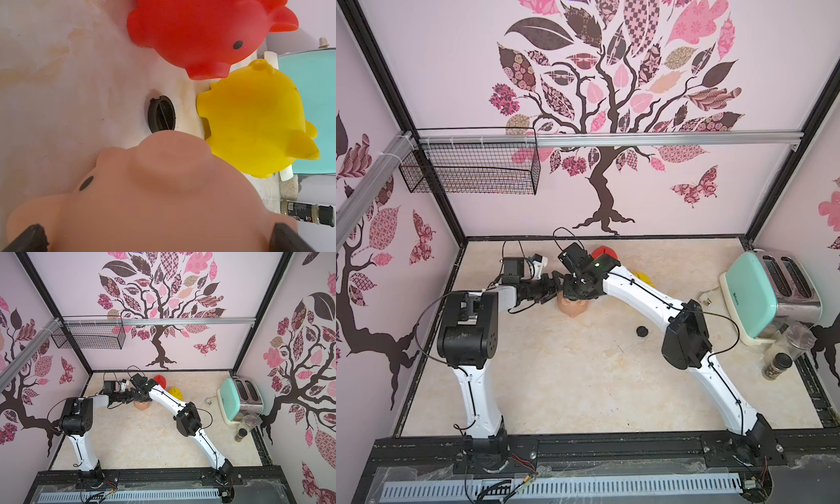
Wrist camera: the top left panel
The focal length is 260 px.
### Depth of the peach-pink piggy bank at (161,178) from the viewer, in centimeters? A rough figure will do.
I'd estimate 10 cm.

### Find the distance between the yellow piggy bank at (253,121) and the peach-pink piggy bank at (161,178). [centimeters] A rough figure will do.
About 19 cm apart.

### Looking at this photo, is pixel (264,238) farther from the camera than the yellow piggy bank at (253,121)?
No.

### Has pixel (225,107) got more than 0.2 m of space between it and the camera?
Yes.

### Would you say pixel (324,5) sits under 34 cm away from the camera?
No.

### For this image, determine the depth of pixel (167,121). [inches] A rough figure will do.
I'd say 9 in.

